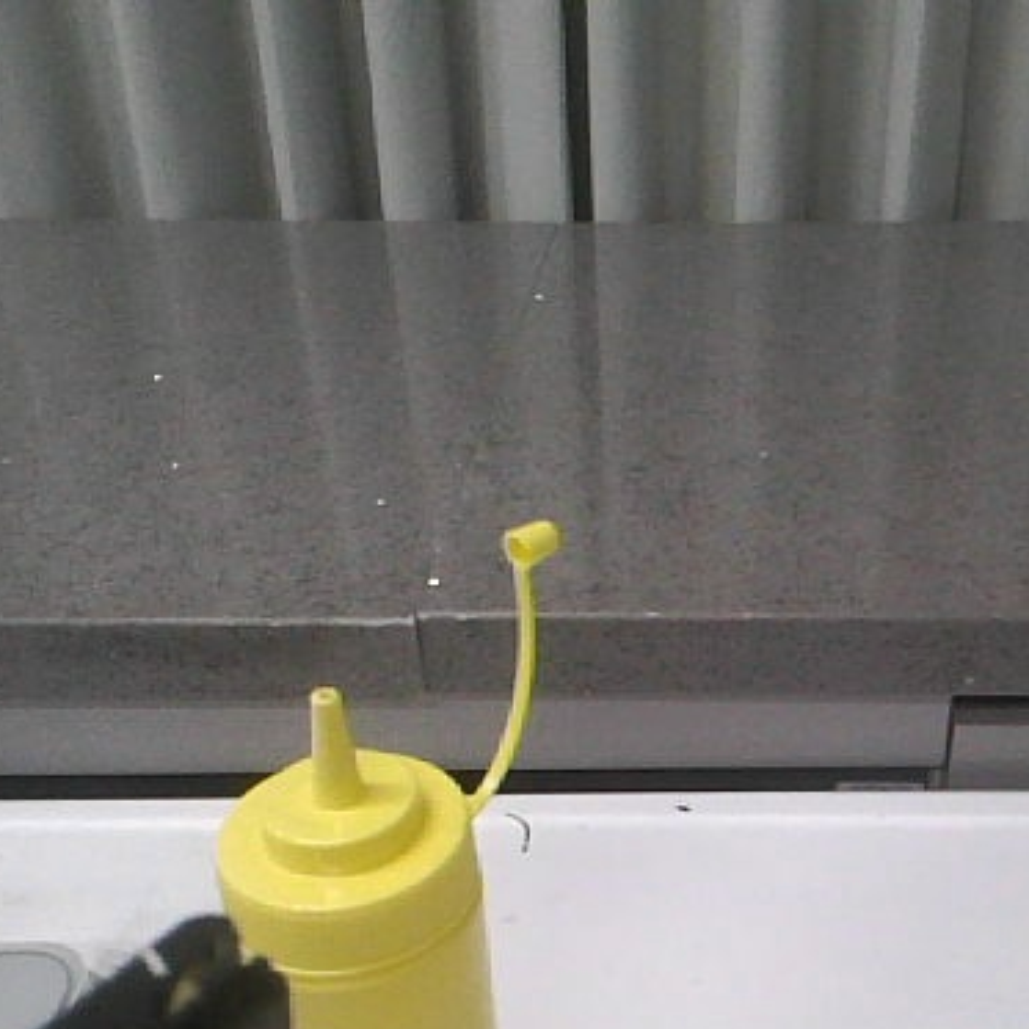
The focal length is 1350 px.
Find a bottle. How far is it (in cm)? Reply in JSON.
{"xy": [351, 884], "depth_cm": 31.4}
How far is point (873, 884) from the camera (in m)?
0.56
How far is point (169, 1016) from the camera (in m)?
0.09
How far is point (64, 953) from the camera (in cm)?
47.5
